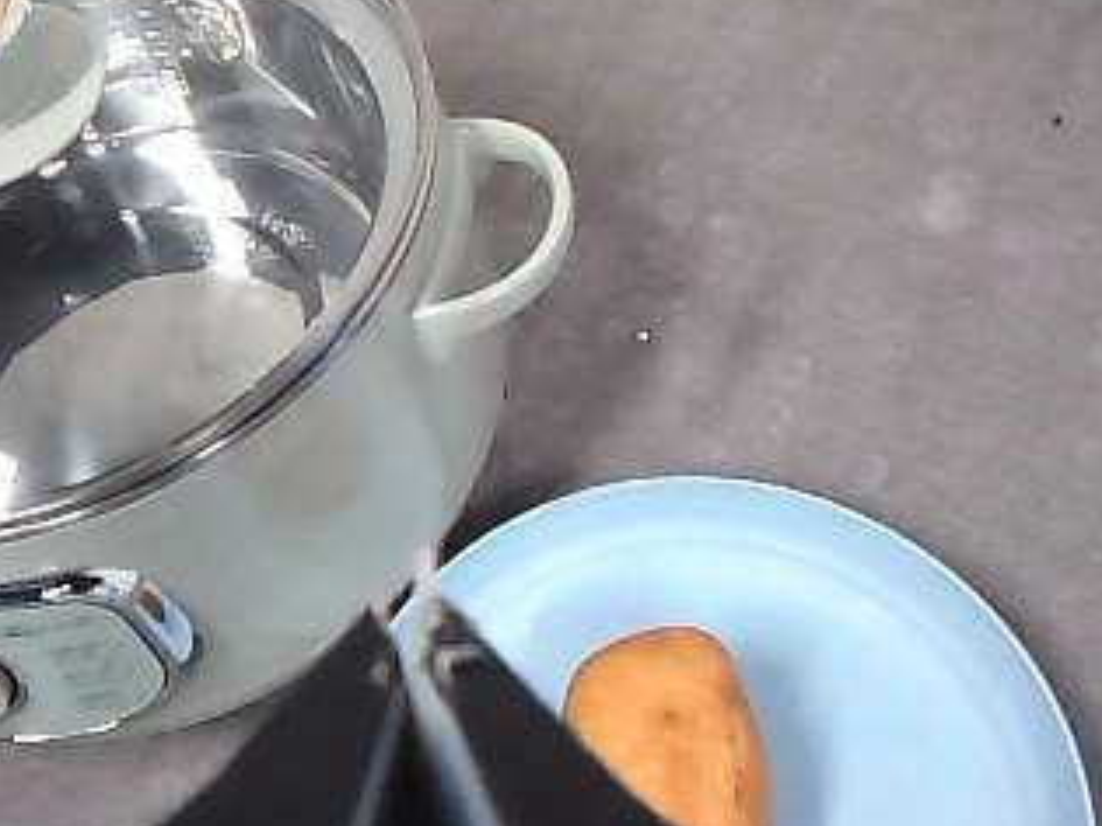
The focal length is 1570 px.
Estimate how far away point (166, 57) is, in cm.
52.1
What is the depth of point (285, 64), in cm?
50.3
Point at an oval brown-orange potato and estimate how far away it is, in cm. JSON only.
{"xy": [659, 708], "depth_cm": 40.1}
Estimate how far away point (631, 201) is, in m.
0.572
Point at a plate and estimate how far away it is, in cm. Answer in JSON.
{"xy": [932, 799], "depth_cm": 42.4}
